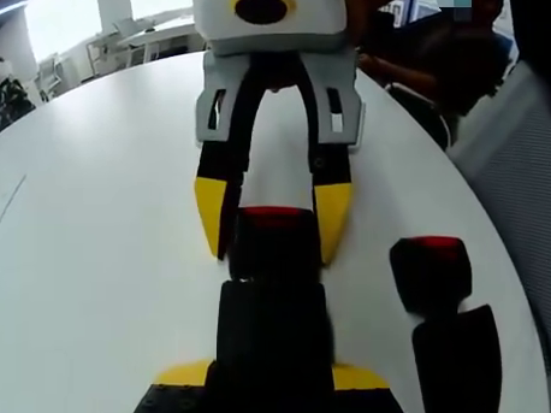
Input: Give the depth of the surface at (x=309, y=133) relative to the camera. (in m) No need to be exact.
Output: It's roughly 0.15 m from the lens.
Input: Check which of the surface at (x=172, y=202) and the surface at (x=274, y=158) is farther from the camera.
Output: The surface at (x=274, y=158), by depth.
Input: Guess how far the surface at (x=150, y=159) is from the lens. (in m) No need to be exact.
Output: Around 0.23 m.
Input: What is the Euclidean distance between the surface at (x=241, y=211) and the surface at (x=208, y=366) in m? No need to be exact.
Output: Just about 0.09 m.
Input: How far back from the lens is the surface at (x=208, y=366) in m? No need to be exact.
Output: It's roughly 0.09 m from the lens.
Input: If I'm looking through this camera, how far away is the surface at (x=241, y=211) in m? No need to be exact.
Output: Looks like 0.15 m.
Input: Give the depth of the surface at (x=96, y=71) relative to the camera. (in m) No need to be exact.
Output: Roughly 2.83 m.
